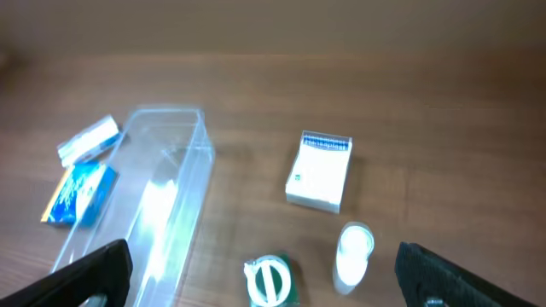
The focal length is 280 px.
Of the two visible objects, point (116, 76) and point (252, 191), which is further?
point (116, 76)

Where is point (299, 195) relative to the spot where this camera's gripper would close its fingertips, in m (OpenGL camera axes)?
(0.042, -0.027, -0.303)

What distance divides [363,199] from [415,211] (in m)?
0.07

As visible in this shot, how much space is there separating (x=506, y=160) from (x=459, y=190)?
9.2cm

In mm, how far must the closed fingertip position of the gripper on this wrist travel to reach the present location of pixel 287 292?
282

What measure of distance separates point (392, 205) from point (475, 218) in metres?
0.11

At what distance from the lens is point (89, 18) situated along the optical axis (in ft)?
2.19

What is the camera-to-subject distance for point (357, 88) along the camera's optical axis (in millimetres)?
541

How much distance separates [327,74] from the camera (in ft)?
1.89

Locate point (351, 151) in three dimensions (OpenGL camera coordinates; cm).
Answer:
(13.7, 0.2, -46.6)

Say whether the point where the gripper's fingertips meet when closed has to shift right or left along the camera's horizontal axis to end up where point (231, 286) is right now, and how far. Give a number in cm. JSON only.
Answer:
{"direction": "left", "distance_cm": 5.4}

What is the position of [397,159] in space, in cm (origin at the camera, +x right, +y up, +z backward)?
(20.3, -1.2, -44.4)

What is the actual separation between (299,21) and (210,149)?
320 mm

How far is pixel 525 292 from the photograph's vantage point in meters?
0.32

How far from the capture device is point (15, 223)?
0.50 meters

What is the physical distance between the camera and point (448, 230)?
0.37m

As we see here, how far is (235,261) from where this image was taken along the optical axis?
398 millimetres

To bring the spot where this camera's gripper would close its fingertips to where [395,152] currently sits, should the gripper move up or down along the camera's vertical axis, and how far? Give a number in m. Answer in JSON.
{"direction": "up", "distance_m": 0.035}

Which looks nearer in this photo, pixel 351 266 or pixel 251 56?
pixel 351 266

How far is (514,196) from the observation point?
15.08 inches

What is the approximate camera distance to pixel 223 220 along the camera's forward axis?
436 mm

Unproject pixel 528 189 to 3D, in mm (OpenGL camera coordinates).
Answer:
(362, -52, -385)

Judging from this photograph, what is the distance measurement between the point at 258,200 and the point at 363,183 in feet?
0.55

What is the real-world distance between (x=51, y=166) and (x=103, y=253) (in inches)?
24.65

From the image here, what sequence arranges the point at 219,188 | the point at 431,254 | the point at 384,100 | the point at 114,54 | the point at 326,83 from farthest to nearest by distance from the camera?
the point at 114,54, the point at 326,83, the point at 384,100, the point at 219,188, the point at 431,254

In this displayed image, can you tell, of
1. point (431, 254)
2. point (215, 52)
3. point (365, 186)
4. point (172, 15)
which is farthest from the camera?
point (215, 52)

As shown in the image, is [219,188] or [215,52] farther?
[215,52]
